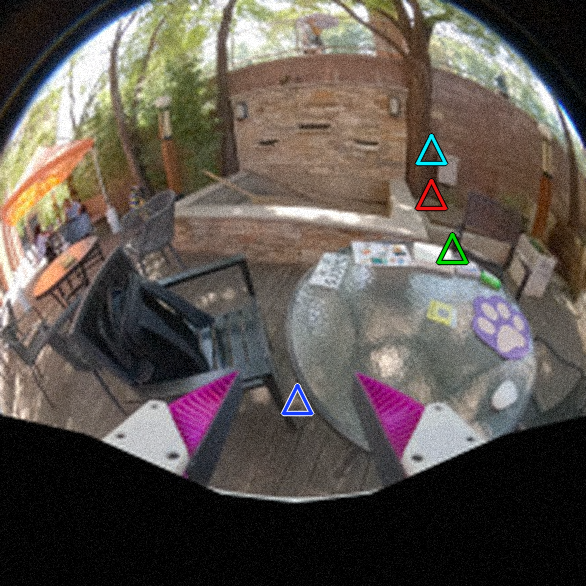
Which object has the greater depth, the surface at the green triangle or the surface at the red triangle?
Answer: The surface at the red triangle
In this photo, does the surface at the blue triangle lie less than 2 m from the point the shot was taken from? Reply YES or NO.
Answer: YES
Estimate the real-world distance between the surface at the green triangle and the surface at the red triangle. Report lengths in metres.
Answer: 2.50 m
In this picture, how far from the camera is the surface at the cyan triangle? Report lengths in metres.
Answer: 2.46 m
